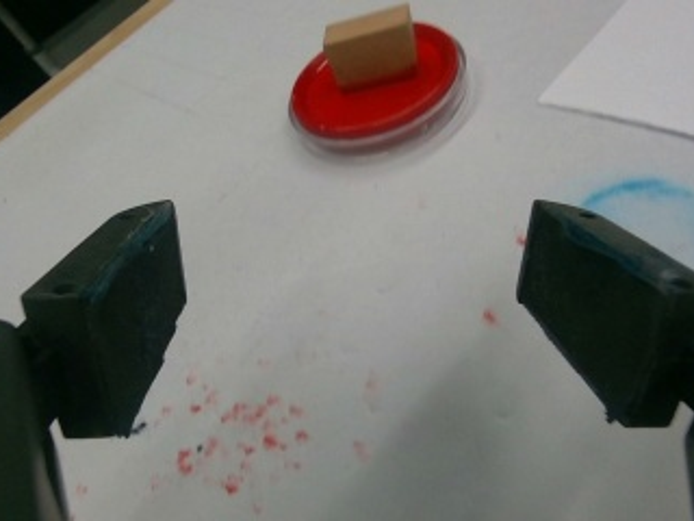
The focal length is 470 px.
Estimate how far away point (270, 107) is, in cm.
24.9
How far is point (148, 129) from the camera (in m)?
0.28
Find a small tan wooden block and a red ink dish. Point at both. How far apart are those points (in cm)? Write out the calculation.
Small tan wooden block: at (369, 46), depth ~ 18.9 cm
Red ink dish: at (363, 120), depth ~ 19.2 cm
Difference across the image ~ 2.9 cm
Depth difference = 19.2 - 18.9 = 0.3 cm
Total distance = sqrt(difference across the image**2 + depth difference**2) = sqrt(2.9**2 + 0.3**2) = 2.9 cm
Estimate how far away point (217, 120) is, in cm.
25.9
